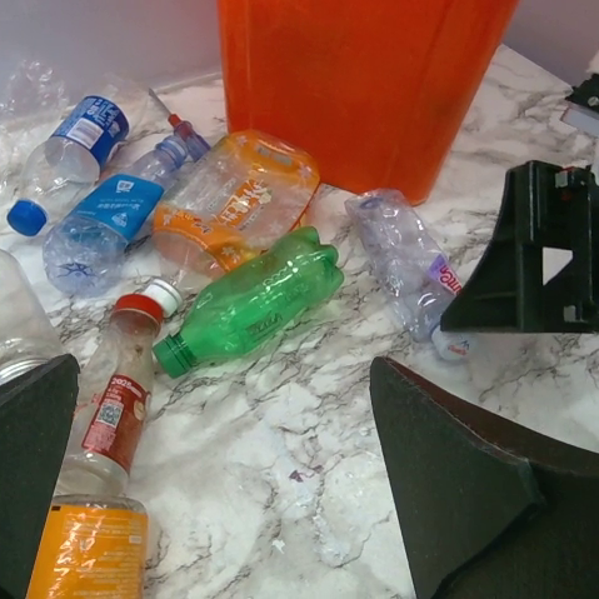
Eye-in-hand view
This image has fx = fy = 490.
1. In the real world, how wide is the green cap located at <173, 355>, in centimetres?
2.2 centimetres
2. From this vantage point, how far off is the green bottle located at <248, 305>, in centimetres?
36.5 centimetres
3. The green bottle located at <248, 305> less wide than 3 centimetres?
no
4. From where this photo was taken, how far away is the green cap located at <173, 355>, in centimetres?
36.5 centimetres
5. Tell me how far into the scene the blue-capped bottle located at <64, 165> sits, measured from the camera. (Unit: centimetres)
46.6 centimetres
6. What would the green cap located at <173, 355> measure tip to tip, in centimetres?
3.1 centimetres
